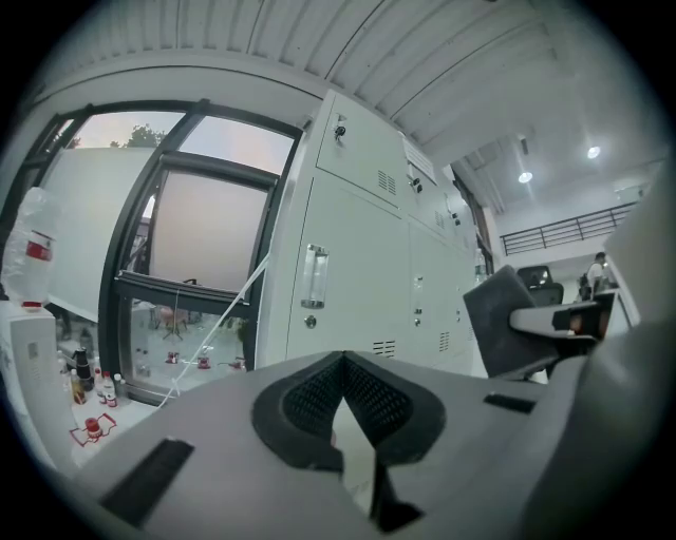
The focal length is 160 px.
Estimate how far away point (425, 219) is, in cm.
49.0
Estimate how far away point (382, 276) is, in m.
0.350
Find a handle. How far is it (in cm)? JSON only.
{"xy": [315, 269], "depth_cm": 27.2}
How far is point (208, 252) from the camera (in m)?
0.878
